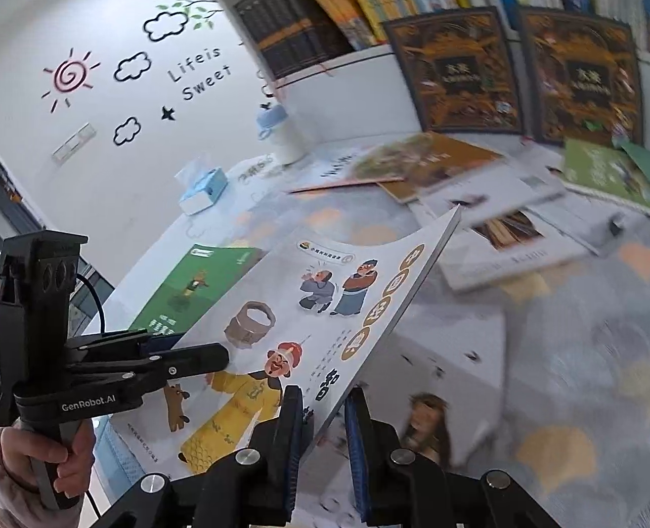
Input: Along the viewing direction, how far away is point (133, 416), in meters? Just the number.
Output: 0.175
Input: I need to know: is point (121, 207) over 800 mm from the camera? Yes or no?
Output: Yes
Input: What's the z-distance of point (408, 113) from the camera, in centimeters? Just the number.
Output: 55.6
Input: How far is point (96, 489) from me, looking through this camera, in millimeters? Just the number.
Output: 237
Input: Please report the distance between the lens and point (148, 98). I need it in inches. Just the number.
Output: 54.9
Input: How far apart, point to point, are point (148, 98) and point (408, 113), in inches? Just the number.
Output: 62.0
